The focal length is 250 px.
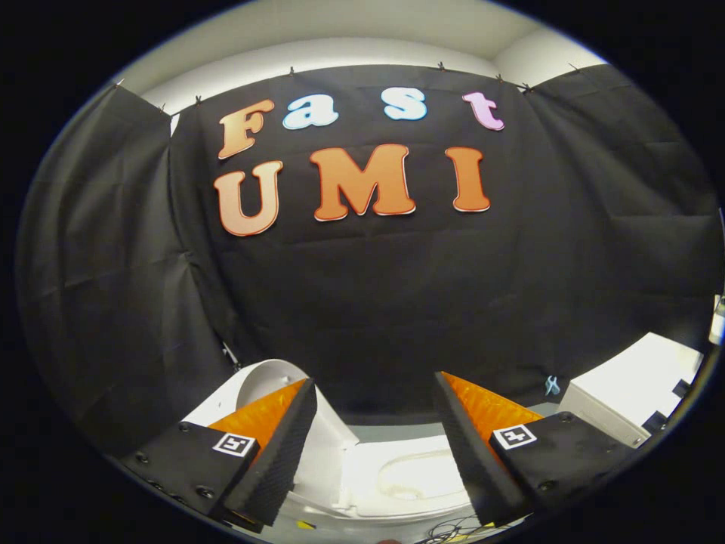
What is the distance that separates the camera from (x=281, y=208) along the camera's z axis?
942 mm

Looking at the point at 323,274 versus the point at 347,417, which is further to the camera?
the point at 347,417

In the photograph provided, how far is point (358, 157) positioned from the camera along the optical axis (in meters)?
0.926

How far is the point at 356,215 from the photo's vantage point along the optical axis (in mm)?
937

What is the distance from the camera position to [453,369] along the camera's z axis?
3.311ft

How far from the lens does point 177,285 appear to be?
85.5 cm

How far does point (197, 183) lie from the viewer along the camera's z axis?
935 millimetres

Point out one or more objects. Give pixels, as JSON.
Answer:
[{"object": "toilet lid", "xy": [260, 381]}, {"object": "white toilet", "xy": [403, 477]}]

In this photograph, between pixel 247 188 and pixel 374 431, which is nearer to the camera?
pixel 247 188

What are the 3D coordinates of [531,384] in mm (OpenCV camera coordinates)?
(909, 688, 972)

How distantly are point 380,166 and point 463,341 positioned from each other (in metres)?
0.925

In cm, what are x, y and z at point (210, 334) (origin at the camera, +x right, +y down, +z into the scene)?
(-70.2, 31.7, 94.7)

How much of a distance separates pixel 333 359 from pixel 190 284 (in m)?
0.762

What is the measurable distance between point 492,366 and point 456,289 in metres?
0.502

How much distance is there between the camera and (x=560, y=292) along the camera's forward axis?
92.7 cm

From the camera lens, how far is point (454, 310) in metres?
0.966

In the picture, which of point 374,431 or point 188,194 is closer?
point 188,194

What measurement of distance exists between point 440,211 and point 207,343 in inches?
47.63
